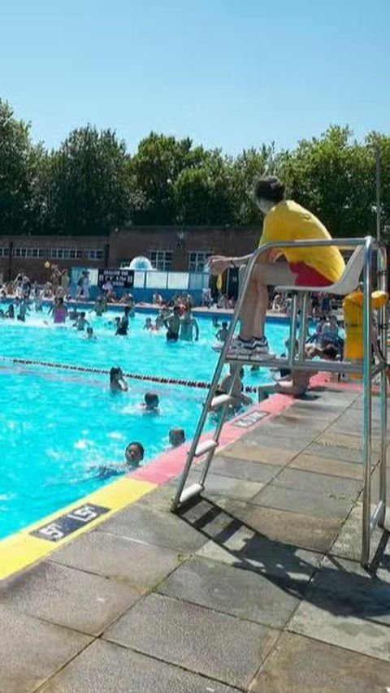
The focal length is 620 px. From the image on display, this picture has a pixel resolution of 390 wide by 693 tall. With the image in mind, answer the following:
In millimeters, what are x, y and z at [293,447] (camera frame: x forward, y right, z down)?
(6215, 984, 1004)

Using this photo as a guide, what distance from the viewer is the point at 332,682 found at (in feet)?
8.25

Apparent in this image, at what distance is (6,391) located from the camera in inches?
557

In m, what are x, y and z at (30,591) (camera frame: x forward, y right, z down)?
(3.14, -0.83, 1.23)

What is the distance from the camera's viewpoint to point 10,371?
1628cm

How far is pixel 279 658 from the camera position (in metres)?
2.66

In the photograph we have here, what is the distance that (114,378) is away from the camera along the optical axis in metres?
13.8

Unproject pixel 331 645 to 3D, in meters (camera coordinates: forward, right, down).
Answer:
(2.79, 0.61, 1.34)

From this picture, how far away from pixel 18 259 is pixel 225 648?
51.6m

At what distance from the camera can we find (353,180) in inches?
1726

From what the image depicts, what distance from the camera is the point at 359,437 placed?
22.2ft

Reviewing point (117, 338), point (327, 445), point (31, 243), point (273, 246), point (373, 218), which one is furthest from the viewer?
point (31, 243)

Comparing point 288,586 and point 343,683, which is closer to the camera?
point 343,683

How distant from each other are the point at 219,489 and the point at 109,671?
2.42m

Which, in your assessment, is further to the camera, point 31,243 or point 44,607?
point 31,243

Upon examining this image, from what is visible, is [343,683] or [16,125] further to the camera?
[16,125]

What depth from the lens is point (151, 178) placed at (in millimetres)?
58438

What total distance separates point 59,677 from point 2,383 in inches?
522

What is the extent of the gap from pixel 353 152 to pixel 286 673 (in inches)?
1785

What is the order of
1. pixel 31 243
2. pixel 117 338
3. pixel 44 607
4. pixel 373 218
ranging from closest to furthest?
pixel 44 607, pixel 117 338, pixel 373 218, pixel 31 243

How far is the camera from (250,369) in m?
17.6

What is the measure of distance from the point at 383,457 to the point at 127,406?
30.7 ft

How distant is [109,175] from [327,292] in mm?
54878
